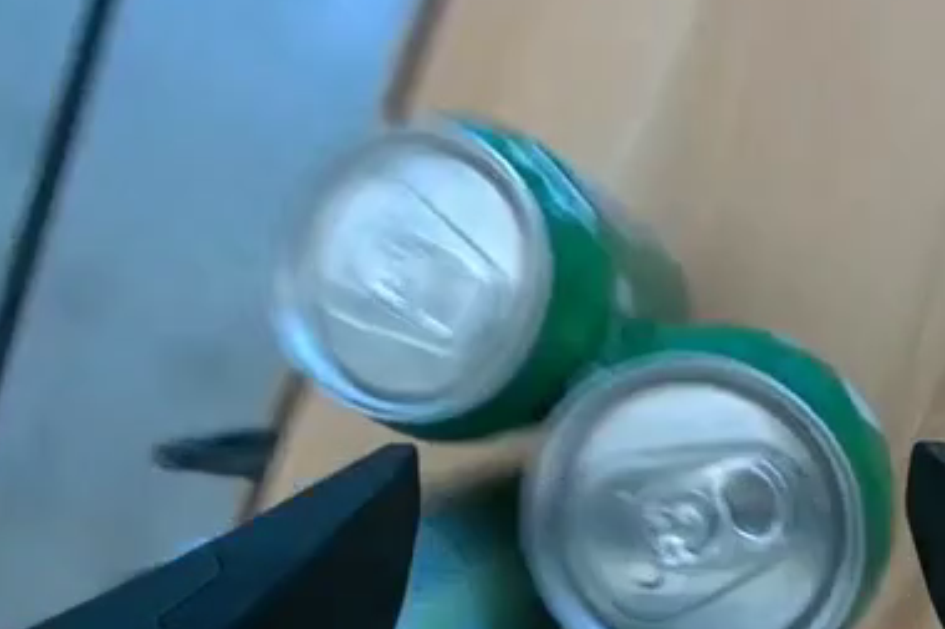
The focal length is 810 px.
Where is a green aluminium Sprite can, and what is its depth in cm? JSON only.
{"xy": [463, 277], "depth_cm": 14.6}
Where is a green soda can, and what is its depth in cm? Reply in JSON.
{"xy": [476, 627], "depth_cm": 13.7}
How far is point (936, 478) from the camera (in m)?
0.10
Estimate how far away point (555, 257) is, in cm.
14.4
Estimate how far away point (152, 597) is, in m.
0.07
